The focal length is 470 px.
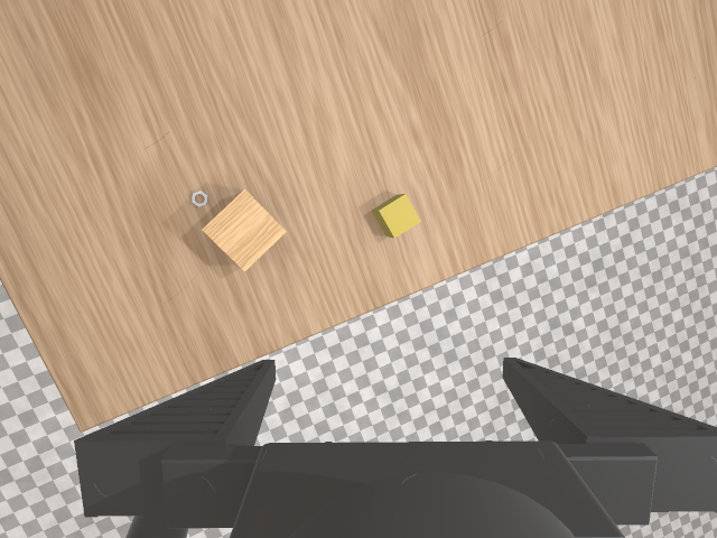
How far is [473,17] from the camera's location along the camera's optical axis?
0.460 meters

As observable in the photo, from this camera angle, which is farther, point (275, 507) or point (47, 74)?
point (47, 74)

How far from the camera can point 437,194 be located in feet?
1.558

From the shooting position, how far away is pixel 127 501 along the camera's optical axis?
4.28 inches

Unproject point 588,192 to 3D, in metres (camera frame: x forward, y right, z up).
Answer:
(0.510, 0.248, 0.083)

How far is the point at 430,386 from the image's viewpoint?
1.287 meters

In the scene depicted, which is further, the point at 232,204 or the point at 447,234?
the point at 447,234

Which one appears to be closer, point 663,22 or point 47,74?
point 47,74

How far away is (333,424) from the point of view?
1242 millimetres

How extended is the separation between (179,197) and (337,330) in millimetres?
825

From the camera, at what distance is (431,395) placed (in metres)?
1.291

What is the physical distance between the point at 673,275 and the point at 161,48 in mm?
1507

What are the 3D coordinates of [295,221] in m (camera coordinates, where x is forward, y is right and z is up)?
(0.449, -0.060, 0.045)

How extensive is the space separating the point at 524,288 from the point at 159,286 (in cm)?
108.9

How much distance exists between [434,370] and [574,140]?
34.86 inches

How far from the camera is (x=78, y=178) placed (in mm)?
406

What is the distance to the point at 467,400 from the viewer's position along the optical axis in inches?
51.82

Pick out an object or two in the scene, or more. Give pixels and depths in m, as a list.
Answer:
- nut [204, 195]: 0.422 m
- block [244, 230]: 0.393 m
